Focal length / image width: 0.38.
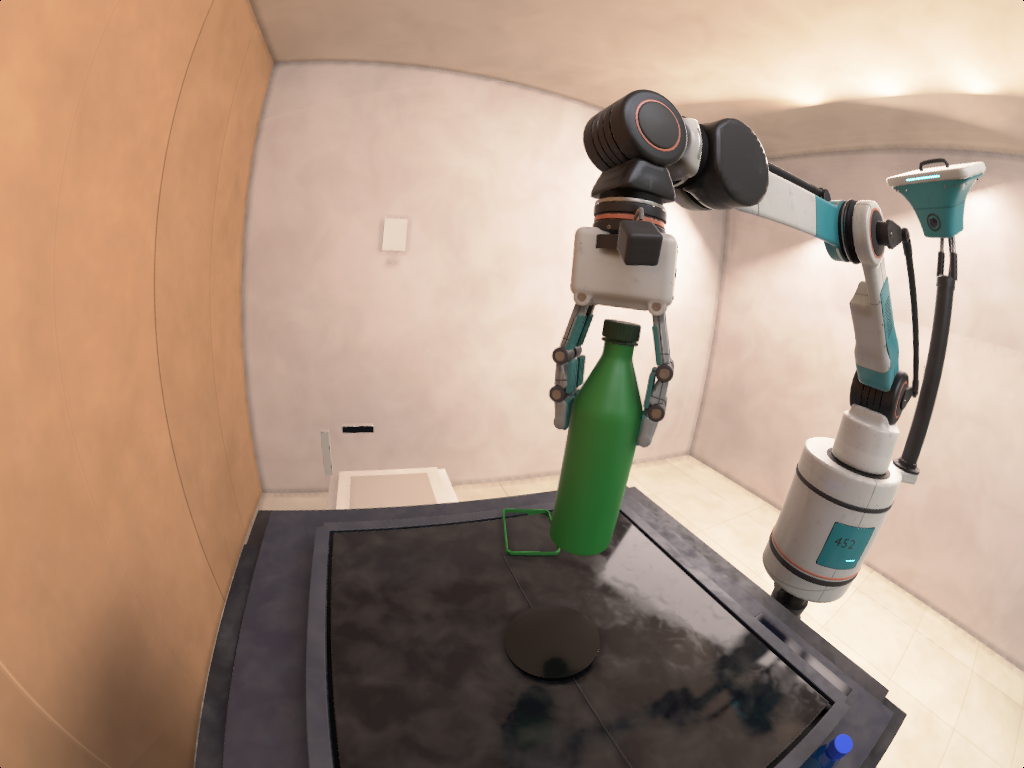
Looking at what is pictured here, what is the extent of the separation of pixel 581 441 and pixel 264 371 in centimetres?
210.9

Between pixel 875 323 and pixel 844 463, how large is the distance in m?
0.340

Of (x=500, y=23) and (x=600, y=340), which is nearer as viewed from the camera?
(x=500, y=23)

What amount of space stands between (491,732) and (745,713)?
29.4 cm

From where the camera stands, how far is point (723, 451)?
9.291ft

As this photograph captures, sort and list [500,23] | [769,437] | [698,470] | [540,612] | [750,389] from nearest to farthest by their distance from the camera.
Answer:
[540,612]
[500,23]
[769,437]
[750,389]
[698,470]

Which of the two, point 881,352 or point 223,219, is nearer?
point 881,352

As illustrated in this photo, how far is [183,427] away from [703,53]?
2754 mm

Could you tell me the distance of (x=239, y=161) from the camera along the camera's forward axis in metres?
1.336

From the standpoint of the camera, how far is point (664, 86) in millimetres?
1616

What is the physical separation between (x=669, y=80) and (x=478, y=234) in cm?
144.6

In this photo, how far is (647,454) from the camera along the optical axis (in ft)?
9.878

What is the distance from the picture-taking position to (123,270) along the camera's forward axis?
2.081 ft

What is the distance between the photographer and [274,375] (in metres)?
1.879

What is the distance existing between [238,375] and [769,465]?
11.537ft

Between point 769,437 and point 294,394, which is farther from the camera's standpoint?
point 769,437

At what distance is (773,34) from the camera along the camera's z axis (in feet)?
2.829

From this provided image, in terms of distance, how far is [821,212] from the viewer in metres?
0.401

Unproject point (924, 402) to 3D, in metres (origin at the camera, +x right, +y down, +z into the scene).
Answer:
(1.012, 0.045, 0.553)

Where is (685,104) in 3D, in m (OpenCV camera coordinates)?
(1.066, -1.717, 1.763)

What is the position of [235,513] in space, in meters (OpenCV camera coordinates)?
(-1.379, 0.646, 1.503)

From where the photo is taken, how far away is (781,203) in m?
0.370

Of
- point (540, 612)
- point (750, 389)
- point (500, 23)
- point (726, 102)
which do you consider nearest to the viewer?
point (540, 612)
